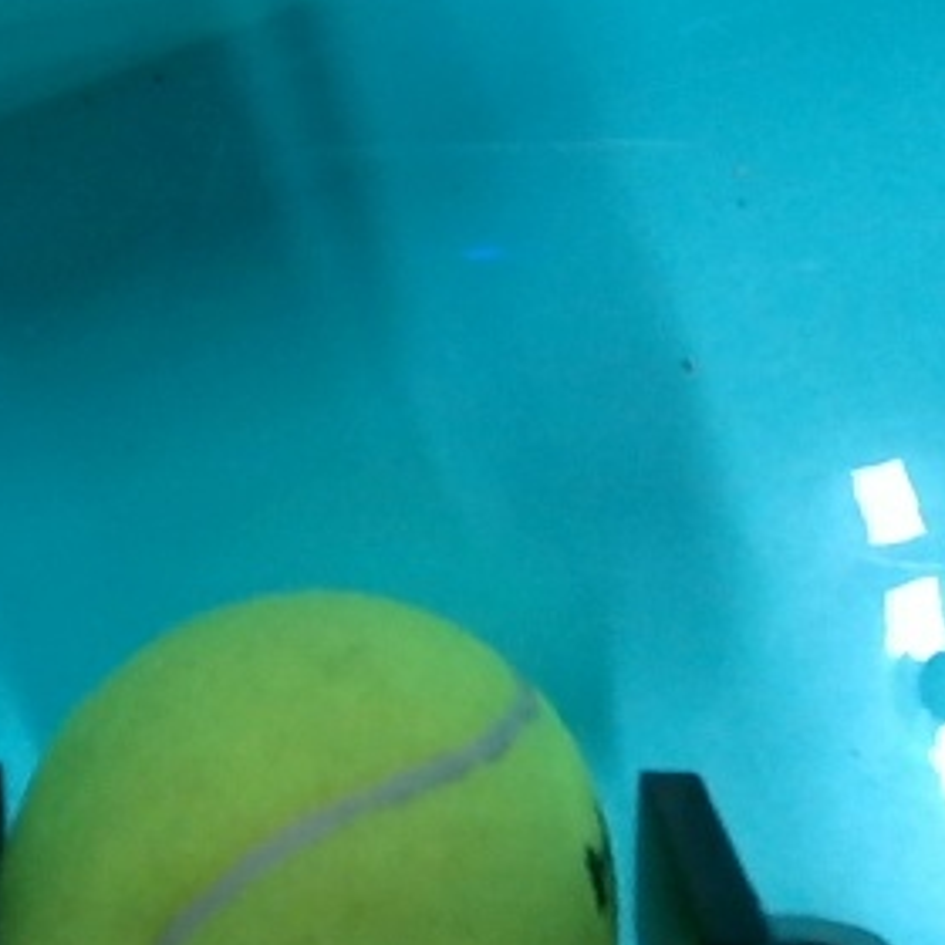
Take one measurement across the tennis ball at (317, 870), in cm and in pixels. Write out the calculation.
True size ≈ 6.1 cm
Edge pixels: (5, 870), (612, 870)
Size in the image = 612 − 5 = 607 px
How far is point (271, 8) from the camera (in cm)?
16.0
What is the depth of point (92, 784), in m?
0.126
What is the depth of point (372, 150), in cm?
16.4
